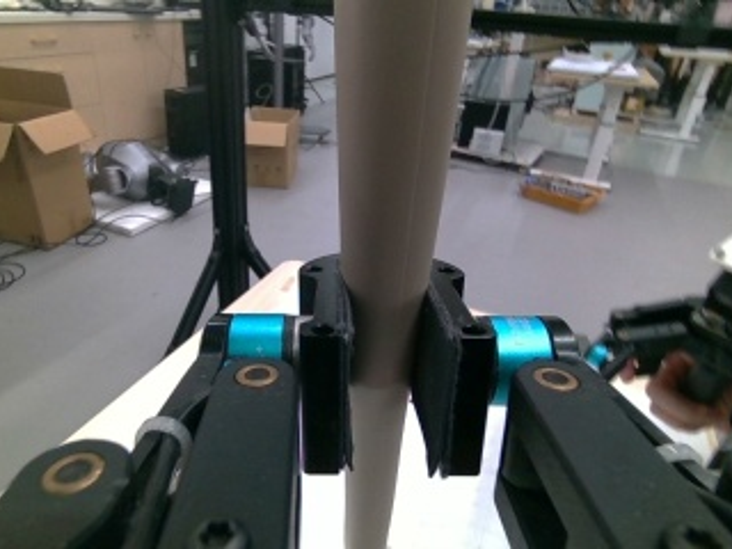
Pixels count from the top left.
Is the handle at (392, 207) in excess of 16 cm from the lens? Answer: No.
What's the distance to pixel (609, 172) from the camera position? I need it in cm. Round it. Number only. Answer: 373
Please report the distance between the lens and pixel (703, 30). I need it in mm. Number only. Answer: 891
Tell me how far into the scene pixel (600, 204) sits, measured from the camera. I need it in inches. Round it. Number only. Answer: 121
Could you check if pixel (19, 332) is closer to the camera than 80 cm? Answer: No.
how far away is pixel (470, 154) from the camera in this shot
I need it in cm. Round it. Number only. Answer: 360
